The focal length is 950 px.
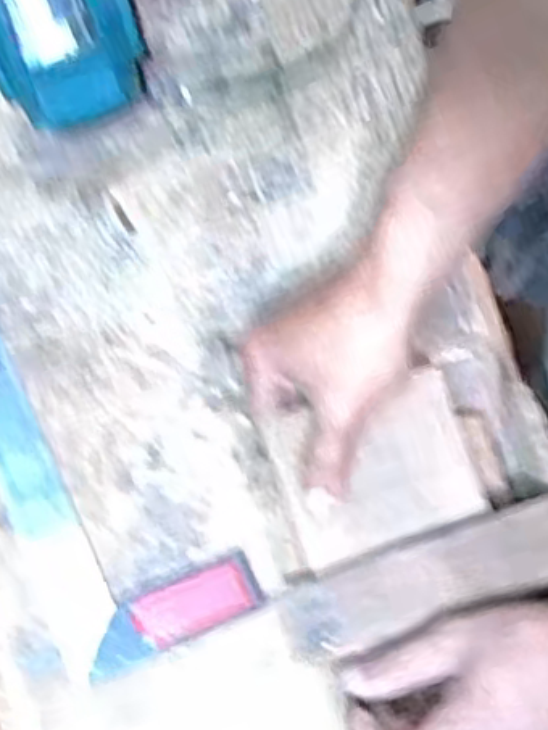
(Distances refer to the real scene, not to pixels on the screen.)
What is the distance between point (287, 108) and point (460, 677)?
0.395 metres

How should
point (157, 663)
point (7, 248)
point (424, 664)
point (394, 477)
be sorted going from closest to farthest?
point (424, 664) → point (394, 477) → point (157, 663) → point (7, 248)

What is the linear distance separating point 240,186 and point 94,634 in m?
0.305

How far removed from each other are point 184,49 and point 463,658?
0.435 meters

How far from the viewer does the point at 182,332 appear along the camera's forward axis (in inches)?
24.82

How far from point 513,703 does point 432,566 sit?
0.288 feet

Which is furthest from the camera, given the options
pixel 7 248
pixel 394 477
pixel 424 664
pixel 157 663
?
pixel 7 248

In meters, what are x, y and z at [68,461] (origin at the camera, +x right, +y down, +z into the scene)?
(-0.131, 0.063, 0.609)

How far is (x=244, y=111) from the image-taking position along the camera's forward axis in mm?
657

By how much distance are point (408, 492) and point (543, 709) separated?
14.0cm

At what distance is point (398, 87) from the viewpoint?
66.4cm

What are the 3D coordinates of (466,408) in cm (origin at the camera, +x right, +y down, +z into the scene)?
(11.7, 2.7, 56.8)

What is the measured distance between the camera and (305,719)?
1.900 ft

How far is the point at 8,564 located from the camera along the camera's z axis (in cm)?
60.0

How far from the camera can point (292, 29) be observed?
0.674m

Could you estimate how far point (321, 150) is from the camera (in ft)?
2.152

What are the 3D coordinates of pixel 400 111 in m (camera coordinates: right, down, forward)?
(0.086, -0.168, 0.659)

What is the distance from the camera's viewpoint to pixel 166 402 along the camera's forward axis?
619 millimetres

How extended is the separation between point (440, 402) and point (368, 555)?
0.104 m

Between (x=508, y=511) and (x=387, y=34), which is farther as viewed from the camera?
(x=387, y=34)

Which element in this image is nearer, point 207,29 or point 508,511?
point 508,511

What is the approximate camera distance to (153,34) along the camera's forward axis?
0.655 meters

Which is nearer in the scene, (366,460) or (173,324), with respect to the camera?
(366,460)
